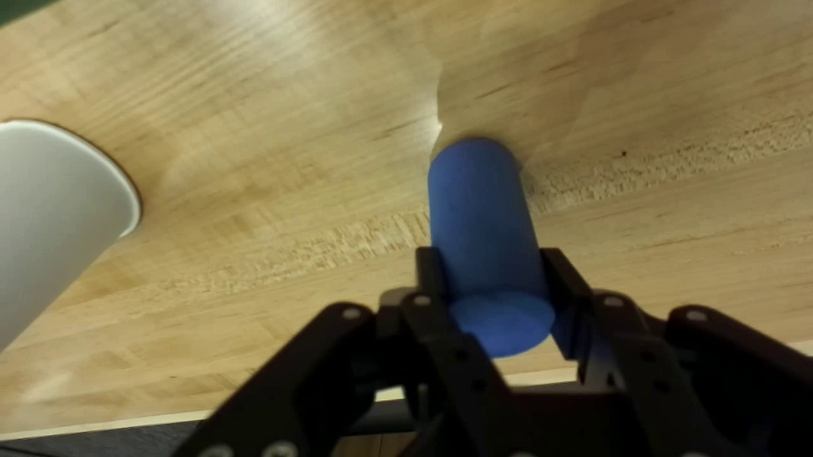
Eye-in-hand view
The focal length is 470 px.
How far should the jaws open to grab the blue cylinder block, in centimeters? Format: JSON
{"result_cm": 3.4}
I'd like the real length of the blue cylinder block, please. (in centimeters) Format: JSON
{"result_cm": 8.3}
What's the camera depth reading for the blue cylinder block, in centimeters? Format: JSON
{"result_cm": 15.7}
